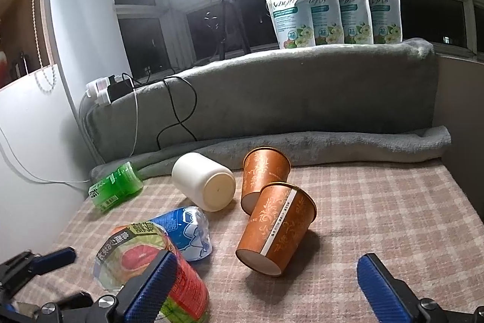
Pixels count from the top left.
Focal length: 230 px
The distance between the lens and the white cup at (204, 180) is 31.0 centimeters.
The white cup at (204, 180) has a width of 6.6 centimeters.
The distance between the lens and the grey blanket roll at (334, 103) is 37.9 centimeters.
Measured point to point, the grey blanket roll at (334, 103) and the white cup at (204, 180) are 25.7 centimeters apart.
